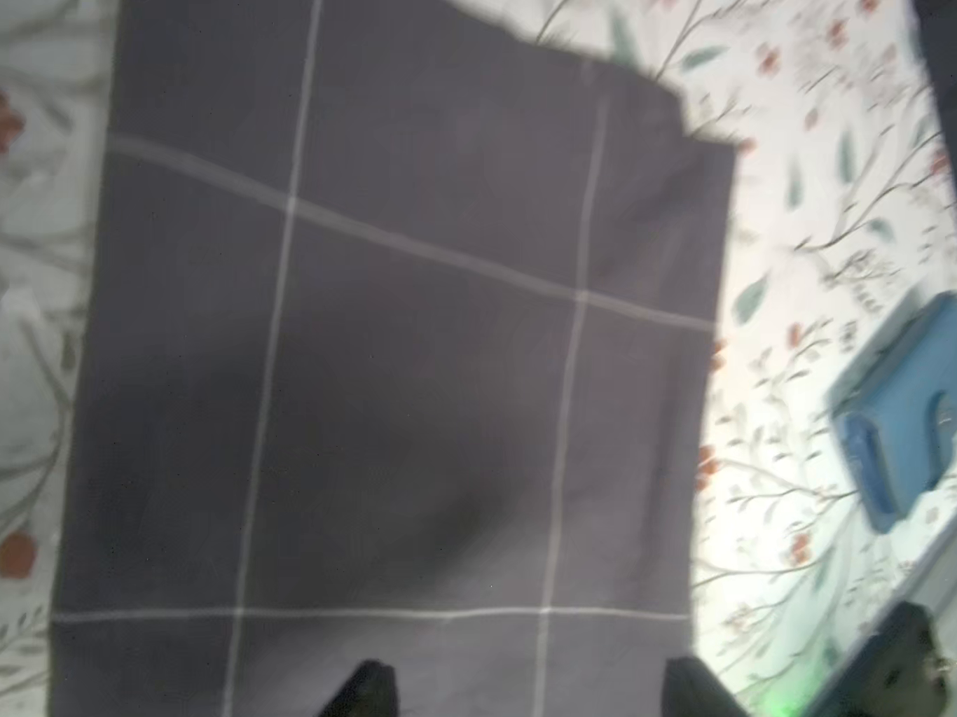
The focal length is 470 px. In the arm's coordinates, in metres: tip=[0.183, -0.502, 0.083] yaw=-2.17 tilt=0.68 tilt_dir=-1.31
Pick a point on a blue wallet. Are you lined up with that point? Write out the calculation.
Blue wallet: pixel (900, 418)
Going straight down, the gripper lands at: (433, 588)
Offset right in the image ≈ 0.225 m
Offset up in the image ≈ 0.051 m
Image right, in the arm's axes = (cos(yaw), sin(yaw)) = (cos(-2.17), sin(-2.17)) = (-0.564, -0.826)
Image up, in the arm's axes = (-sin(yaw), cos(yaw)) = (0.826, -0.564)
Move = offset right × image right + offset up × image up = 0.225 × (-0.564, -0.826) + 0.051 × (0.826, -0.564) = (-0.085, -0.215) m
New position = tip + move = (0.183, -0.502) + (-0.085, -0.215) = (0.098, -0.717) m
Length of the move = √((-0.085)² + (-0.215)²) = 0.231 m
Lined up (within 0.02 m)? 0.231 ≥ 0.02, so no
